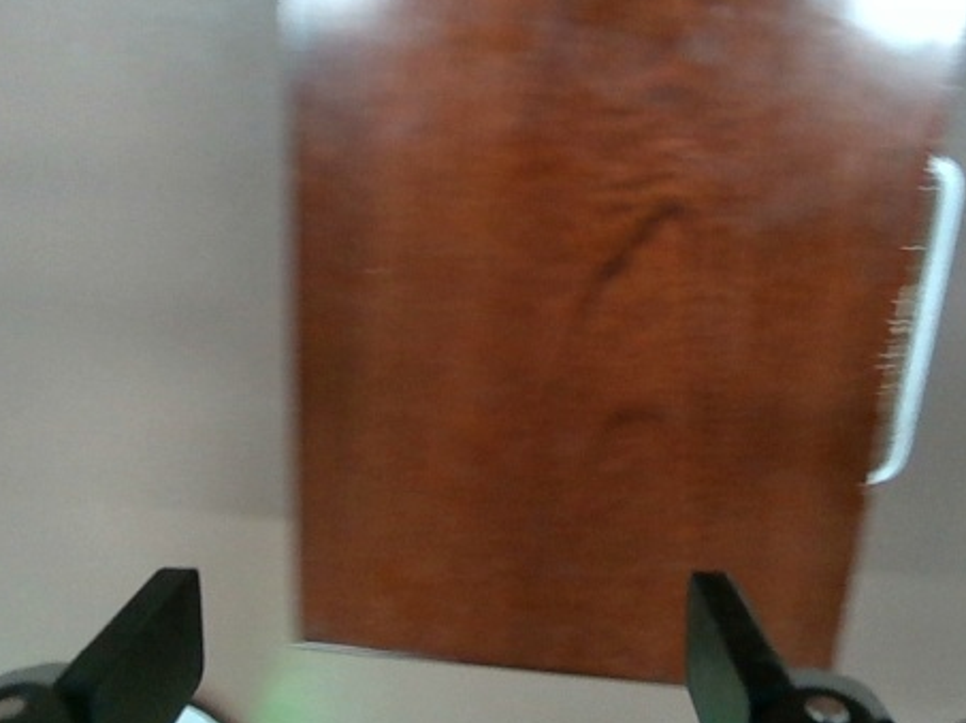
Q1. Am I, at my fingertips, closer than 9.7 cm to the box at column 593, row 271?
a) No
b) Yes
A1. a)

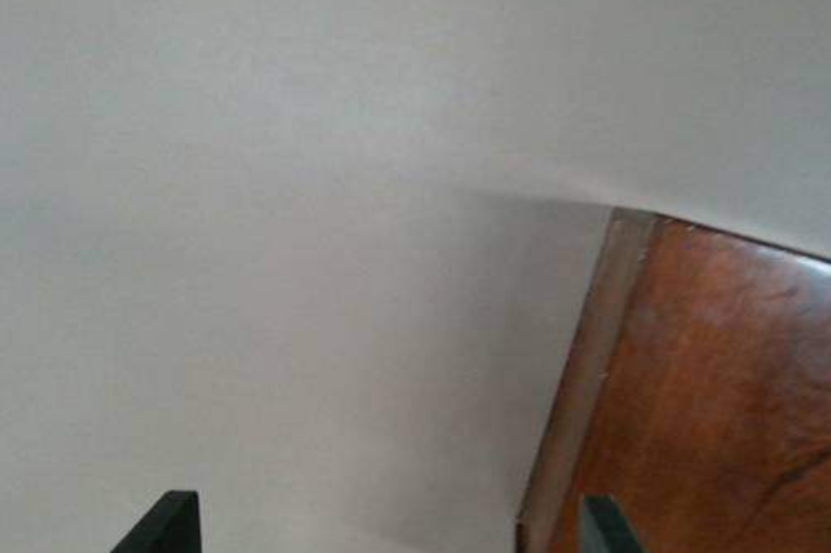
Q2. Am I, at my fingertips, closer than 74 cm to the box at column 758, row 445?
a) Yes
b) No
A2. a)

